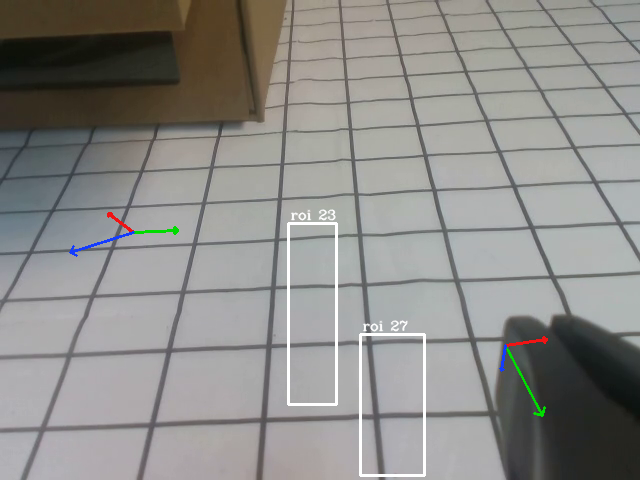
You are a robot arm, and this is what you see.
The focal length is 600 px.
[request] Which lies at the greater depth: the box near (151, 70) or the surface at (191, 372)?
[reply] the box near (151, 70)
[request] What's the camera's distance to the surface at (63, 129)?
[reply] 447 millimeters
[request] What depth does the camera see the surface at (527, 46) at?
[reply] 499 millimeters
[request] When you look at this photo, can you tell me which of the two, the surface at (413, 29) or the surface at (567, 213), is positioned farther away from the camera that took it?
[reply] the surface at (413, 29)
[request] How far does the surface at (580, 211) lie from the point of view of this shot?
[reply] 340 millimeters
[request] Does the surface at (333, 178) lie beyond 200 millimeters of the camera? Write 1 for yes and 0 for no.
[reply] 1
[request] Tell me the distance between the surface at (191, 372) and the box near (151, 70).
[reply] 231 millimeters
